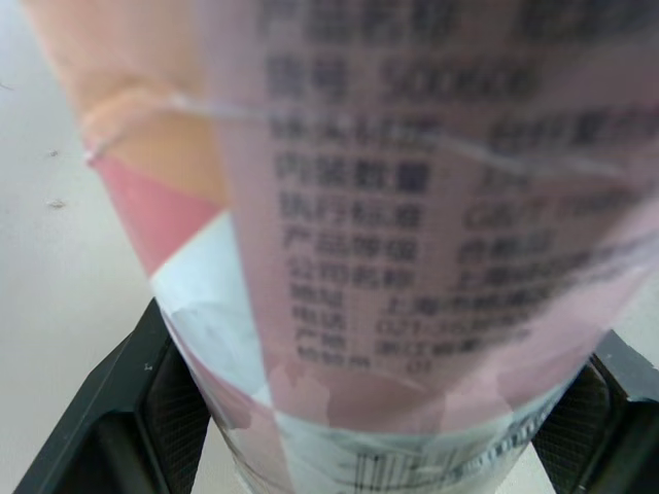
Which of the two, the spot at pixel (647,169) or the spot at pixel (193,464), is further from the camera? the spot at pixel (193,464)
Can you measure the spot at pixel (241,447) to the spot at pixel (647,169), in cm? about 6.8 centimetres
Please compare the spot at pixel (15,234) and the spot at pixel (90,416) and say which is nearer to the camera. the spot at pixel (90,416)
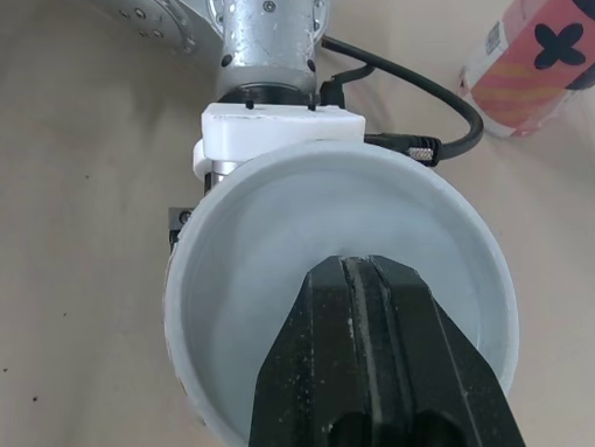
Which of the two, the spot at pixel (102,167) or the spot at pixel (281,99), is further from the camera? the spot at pixel (102,167)
Can you measure the spot at pixel (380,116) to the spot at pixel (88,92), in cm? about 16.2 centimetres
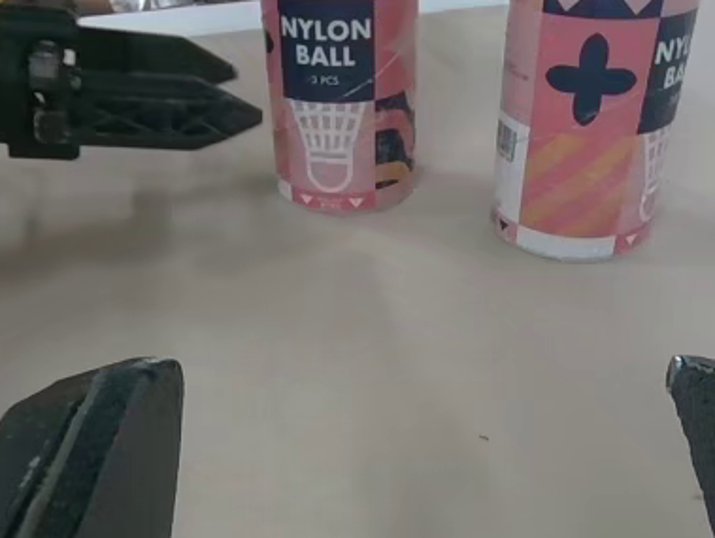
Which of the two, the spot at pixel (161,185) or the spot at pixel (40,253), is further from the camera? the spot at pixel (161,185)
Can you measure the spot at pixel (127,108) to the spot at pixel (161,185), in cm? about 7.1 centimetres
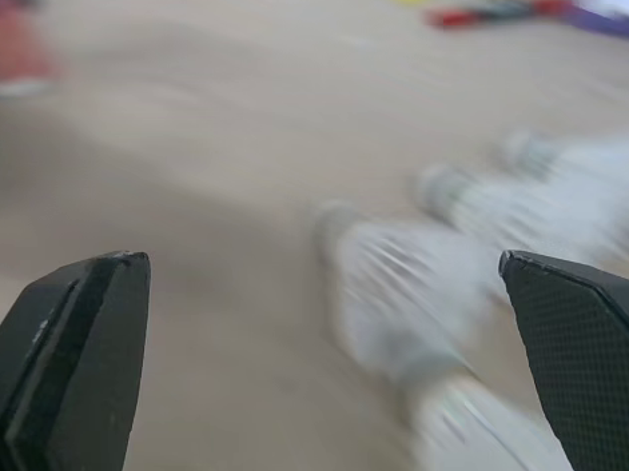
Which of the two, the spot at pixel (115,412) or the spot at pixel (536,212), is further from the camera? the spot at pixel (536,212)
Can you measure the spot at pixel (415,7) to the spot at pixel (326,319), in cm? about 39.5 centimetres
